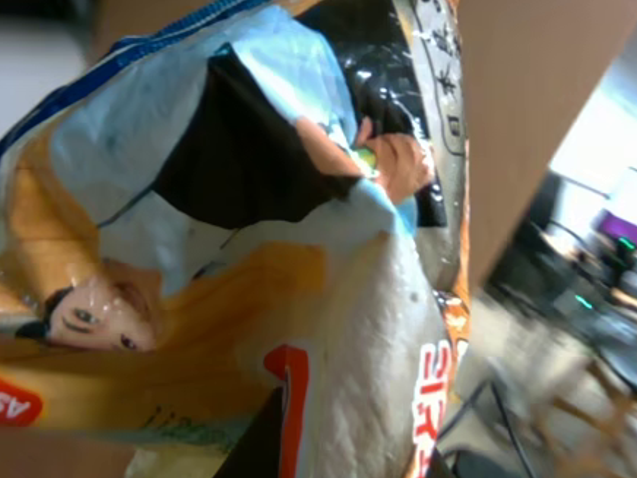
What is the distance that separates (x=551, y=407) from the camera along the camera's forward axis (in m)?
2.024

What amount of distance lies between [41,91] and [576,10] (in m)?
0.859

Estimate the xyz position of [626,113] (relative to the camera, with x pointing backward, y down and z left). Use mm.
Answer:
(-2925, -783, -1915)

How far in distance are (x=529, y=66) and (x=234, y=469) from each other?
873 millimetres

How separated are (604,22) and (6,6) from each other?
0.877m

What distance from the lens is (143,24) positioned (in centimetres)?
81.4

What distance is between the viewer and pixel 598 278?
2232mm

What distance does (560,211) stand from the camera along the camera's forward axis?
9.660ft

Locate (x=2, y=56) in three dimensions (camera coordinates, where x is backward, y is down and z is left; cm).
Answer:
(-64.3, -24.7, 42.8)

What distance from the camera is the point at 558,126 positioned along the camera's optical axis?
826 millimetres

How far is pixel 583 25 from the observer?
29.89 inches

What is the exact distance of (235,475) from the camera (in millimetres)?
60

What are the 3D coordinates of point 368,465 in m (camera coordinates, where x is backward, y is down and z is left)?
(-0.059, 0.029, -0.006)

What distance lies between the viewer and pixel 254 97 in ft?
0.250

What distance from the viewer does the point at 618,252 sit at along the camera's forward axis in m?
2.263

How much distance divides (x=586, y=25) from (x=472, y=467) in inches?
27.93

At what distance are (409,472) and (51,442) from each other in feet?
2.118

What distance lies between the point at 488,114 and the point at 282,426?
0.849 metres
